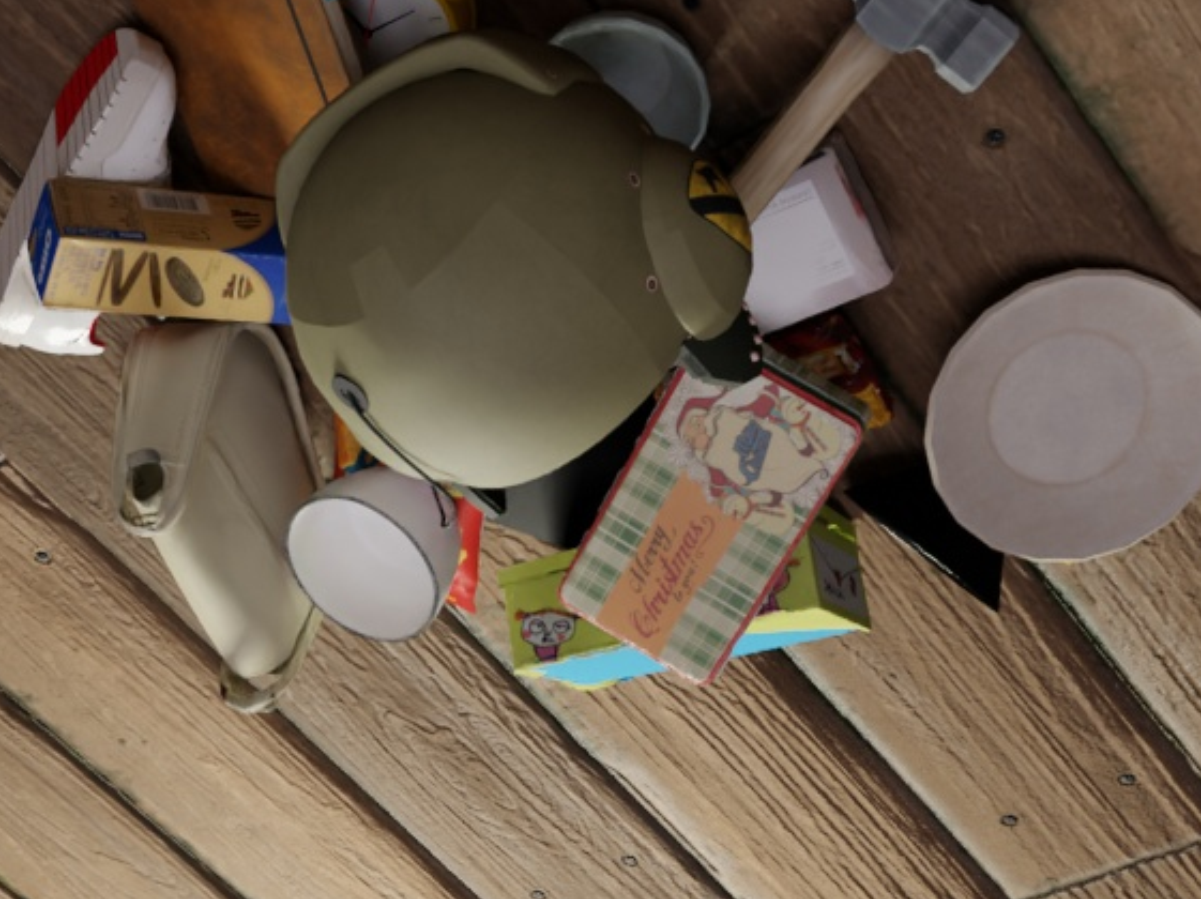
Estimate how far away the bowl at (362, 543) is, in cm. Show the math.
Endpoints: (378, 465), (378, 641)
True size: about 11.6 cm
Apparent size = 641 - 465 = 176 px
Focal length: about 1960 px
Depth = focal length * true size / apparent size = 1960 * 11.6 / 176 = 129.2 cm
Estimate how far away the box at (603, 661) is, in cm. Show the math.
Endpoints: (505, 633), (863, 571)
True size: about 24.1 cm
Apparent size = sqrt((863 - 505)^2 + (633 - 571)^2) = 363 px
Depth = focal length * true size / apparent size = 1960 * 24.1 / 363 = 130.1 cm
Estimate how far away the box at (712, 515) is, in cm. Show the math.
Endpoints: (790, 368), (625, 643)
True size: about 19.2 cm
Apparent size = sqrt((790 - 625)^2 + (643 - 368)^2) = 321 px
Depth = focal length * true size / apparent size = 1960 * 19.2 / 321 = 117.2 cm
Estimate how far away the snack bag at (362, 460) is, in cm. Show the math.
Endpoints: (334, 416), (479, 589)
True size: about 15.3 cm
Apparent size = sqrt((479 - 334)^2 + (589 - 416)^2) = 226 px
Depth = focal length * true size / apparent size = 1960 * 15.3 / 226 = 132.7 cm
